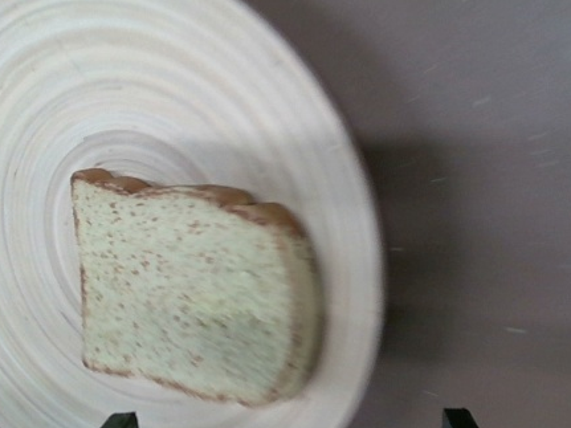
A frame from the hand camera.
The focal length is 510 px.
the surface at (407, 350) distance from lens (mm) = 261
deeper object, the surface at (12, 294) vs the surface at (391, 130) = surface at (12, 294)
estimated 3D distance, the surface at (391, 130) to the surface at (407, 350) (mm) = 113
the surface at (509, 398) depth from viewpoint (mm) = 243
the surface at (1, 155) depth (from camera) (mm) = 296
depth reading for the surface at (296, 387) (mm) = 251
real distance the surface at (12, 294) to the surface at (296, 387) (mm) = 186
